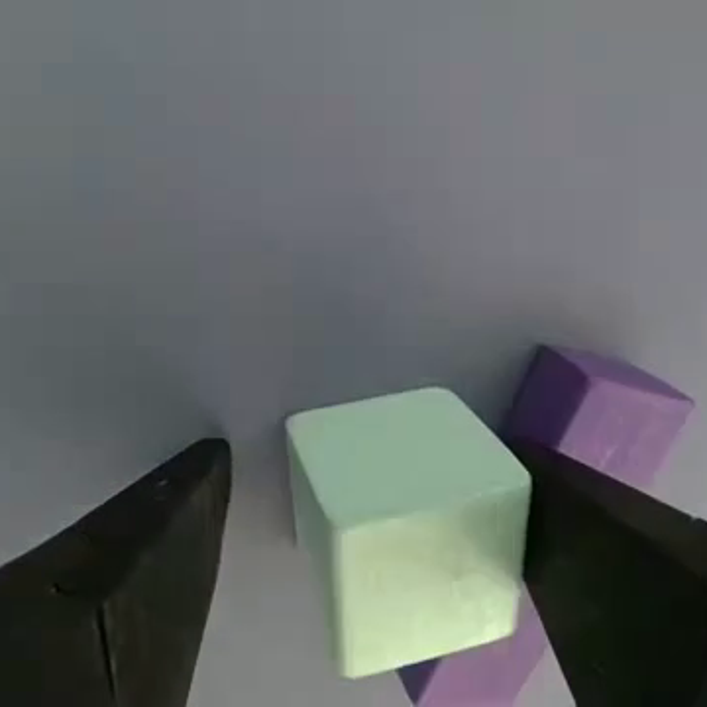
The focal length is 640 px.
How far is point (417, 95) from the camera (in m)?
0.09
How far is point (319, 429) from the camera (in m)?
0.11
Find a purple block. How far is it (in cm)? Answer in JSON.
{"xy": [599, 411], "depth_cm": 10.9}
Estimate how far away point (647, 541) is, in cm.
6.7
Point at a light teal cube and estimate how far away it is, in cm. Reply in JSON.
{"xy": [411, 521], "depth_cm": 8.5}
